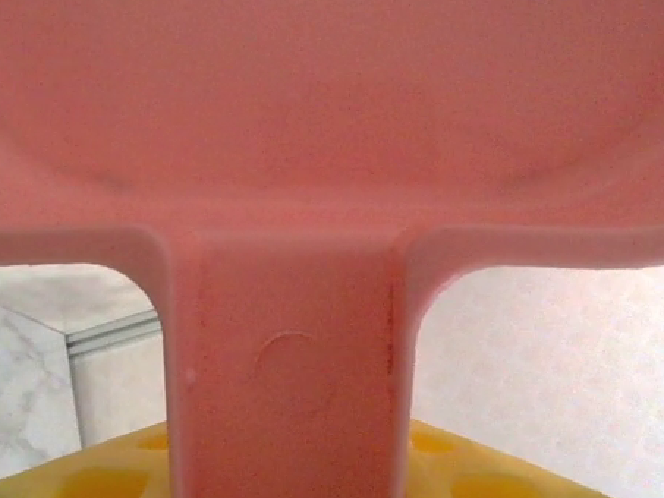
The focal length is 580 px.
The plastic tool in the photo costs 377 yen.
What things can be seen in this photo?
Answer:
A large pinkish-red plastic object with a wide part and a narrower stem, yellow gripper parts, a pale textured surface and a grey-veined marble-like panel are in view.
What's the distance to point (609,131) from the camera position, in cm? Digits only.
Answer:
9.0
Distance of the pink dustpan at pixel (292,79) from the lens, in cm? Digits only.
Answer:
8.9
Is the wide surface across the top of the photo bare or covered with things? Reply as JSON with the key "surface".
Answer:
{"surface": "bare"}
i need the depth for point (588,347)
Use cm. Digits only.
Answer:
86.8
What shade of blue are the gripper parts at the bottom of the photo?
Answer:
They aren't blue; the gripper parts at the bottom are yellow.
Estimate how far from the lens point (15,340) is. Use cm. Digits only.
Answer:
70.8
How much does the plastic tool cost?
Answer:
It costs 377 yen.
